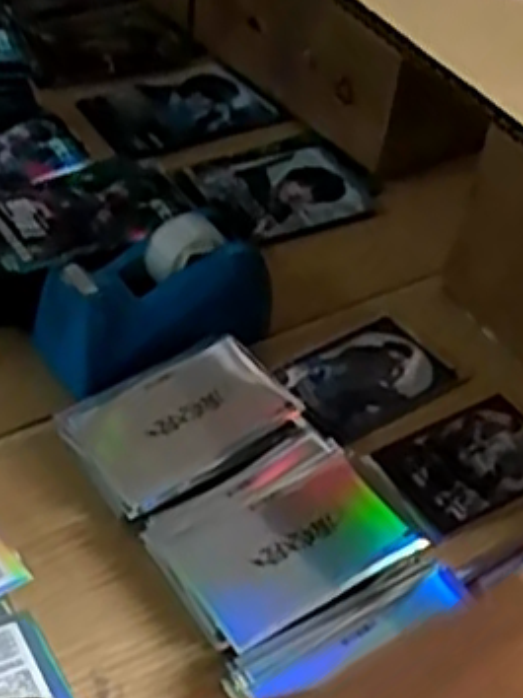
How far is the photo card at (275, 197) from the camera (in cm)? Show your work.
Edge pixels: (202, 212), (357, 171)
Real size ≈ 9.6 cm
Size in the image = √((357 − 202)² + (212 − 171)²) = 160 px
Focal length ≈ 1100 px
Distance = focal length × real size ÷ size in the image = 1100 × 9.6 ÷ 160 = 66.0 cm
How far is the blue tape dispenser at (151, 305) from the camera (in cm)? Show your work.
Edge pixels: (32, 338), (266, 263)
Real size ≈ 12.0 cm
Size in the image = √((266 − 32)² + (338 − 263)²) = 246 px
Distance = focal length × real size ÷ size in the image = 1100 × 12.0 ÷ 246 = 53.7 cm
